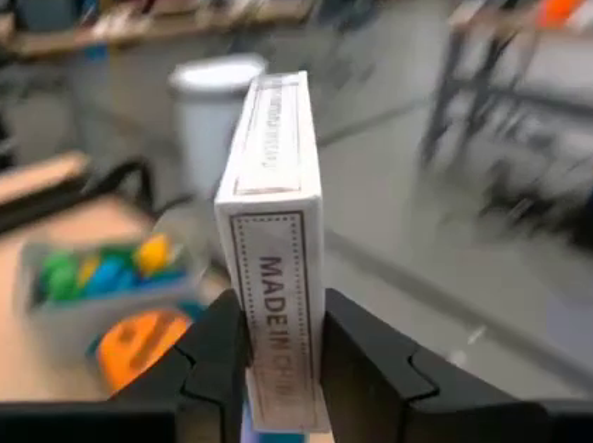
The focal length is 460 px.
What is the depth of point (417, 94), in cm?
368.4
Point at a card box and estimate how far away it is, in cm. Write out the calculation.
Position in the image: (272, 227)
Endpoints: (224, 255), (323, 252)
Size in pixels = √((323 − 224)² + (255 − 252)²) = 99 px
Actual size ≈ 1.8 cm
Depth = focal length × actual size / size in pixels = 460 × 1.8 / 99 = 8.4 cm
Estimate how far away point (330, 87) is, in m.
3.851
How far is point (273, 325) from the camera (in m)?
0.090
